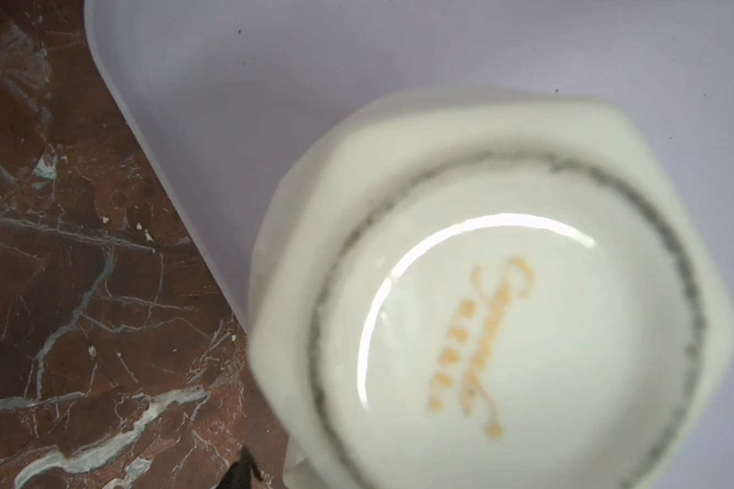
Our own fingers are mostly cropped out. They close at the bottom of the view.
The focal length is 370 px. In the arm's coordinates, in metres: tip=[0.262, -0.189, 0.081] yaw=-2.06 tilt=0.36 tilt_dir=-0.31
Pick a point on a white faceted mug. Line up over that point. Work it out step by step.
White faceted mug: pixel (494, 334)
Spot straight below the gripper: (335, 373)
Offset right in the image ≈ 0.024 m
Offset up in the image ≈ 0.048 m
Image right, in the arm's axes = (cos(yaw), sin(yaw)) = (cos(-2.06), sin(-2.06)) = (-0.470, -0.883)
Image up, in the arm's axes = (-sin(yaw), cos(yaw)) = (0.883, -0.470)
Move = offset right × image right + offset up × image up = 0.024 × (-0.470, -0.883) + 0.048 × (0.883, -0.470) = (0.031, -0.044) m
Goal = tip + move = (0.262, -0.189) + (0.031, -0.044) = (0.293, -0.233) m
Distance to move = √(0.031² + (-0.044)²) = 0.054 m
Lined up before moving (within 0.02 m)? 0.054 ≥ 0.02, so no
